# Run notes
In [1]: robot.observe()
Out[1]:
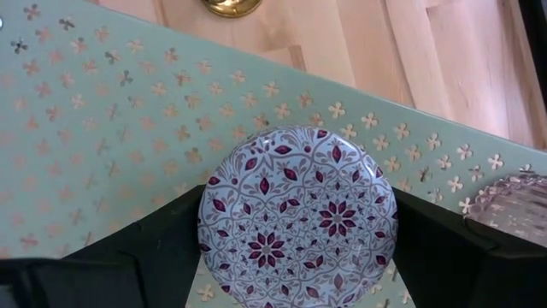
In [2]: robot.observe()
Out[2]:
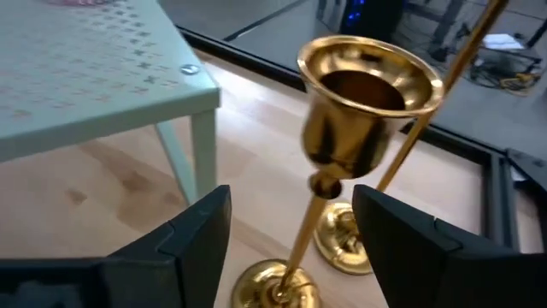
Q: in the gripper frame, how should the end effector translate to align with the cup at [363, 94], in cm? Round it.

The move is 1 cm right and 4 cm up.

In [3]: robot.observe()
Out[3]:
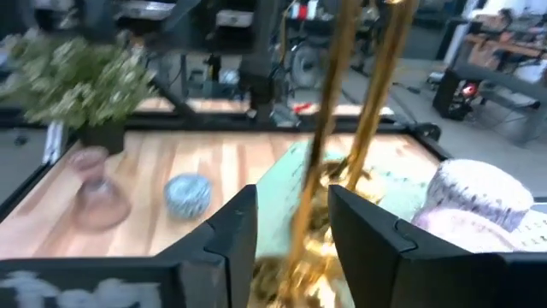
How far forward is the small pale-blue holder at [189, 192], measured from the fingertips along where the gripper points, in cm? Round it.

23 cm ahead.

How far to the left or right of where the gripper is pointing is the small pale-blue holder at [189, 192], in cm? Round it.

Roughly 12 cm left for the small pale-blue holder at [189, 192].

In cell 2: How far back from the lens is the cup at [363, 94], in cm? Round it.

8 cm, roughly.

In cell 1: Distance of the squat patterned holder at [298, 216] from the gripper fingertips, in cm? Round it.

Something like 3 cm.

